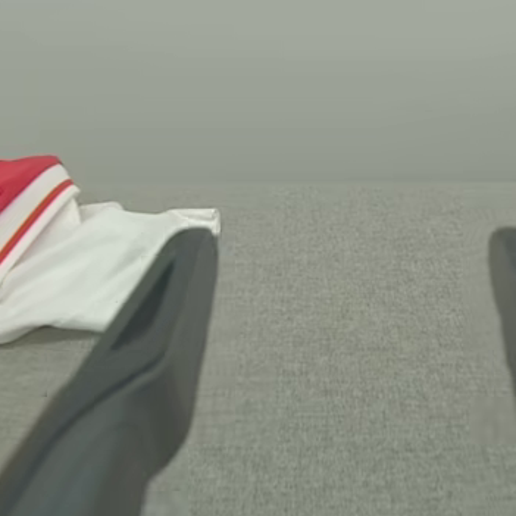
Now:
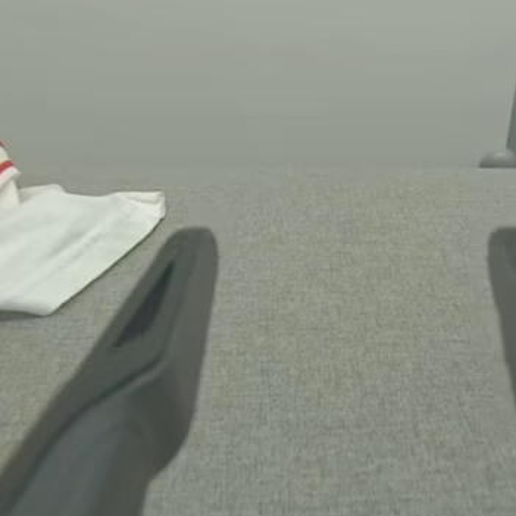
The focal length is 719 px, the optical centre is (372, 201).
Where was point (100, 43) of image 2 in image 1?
[147, 58]
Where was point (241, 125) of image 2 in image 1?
[285, 138]
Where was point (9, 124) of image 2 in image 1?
[58, 138]
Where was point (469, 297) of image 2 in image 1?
out of view
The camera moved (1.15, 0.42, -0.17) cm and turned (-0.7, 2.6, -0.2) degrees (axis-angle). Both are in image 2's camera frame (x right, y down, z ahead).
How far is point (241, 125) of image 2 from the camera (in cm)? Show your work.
Match in image 1: (285, 138)
Lens distortion: small
With the camera's turn undone = (285, 138) rotated by (0.7, -2.6, 0.2) degrees = (252, 128)
Parallax in x = 252 − 241 = 11 px
Pixels from centre = 252 − 372 = -120 px
Depth = (focal length × move right − pixels from centre × move ahead) ÷ parallax = (719 × 1.15 − (-120) × (-0.17)) ÷ 11 = (826.85 − 20.4) ÷ 11 = 806.45 ÷ 11 = 73.3 cm
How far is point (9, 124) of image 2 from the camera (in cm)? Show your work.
Match in image 1: (58, 138)
Lens distortion: small
With the camera's turn undone = (58, 138) rotated by (0.7, -2.6, 0.2) degrees = (18, 127)
Parallax in x = 18 − 9 = 9 px, too small to triangulate
Depth by eye ≈ 69.6 cm
